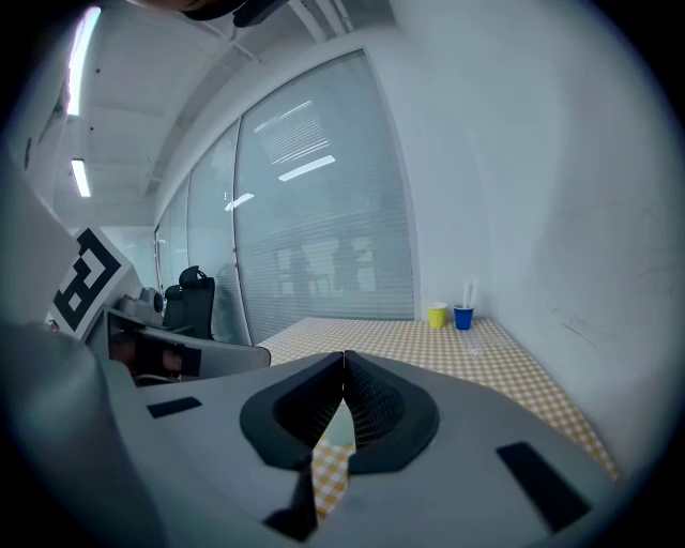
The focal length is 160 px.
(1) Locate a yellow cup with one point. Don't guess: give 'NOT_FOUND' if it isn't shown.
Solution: (x=437, y=316)
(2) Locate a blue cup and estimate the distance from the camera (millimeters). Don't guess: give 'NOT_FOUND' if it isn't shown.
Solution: (x=462, y=316), 438 mm
